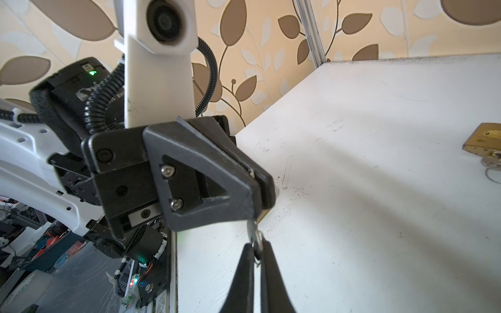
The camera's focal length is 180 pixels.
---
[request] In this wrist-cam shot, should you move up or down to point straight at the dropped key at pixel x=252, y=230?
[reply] up
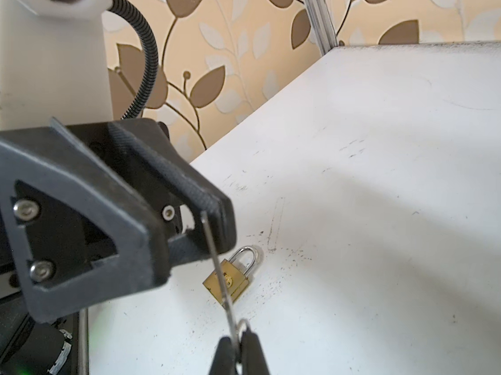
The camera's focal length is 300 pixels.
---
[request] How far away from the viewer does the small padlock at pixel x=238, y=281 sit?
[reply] 339mm
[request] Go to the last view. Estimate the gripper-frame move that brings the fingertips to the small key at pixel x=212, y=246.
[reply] 6mm left / 32mm up / 9mm forward
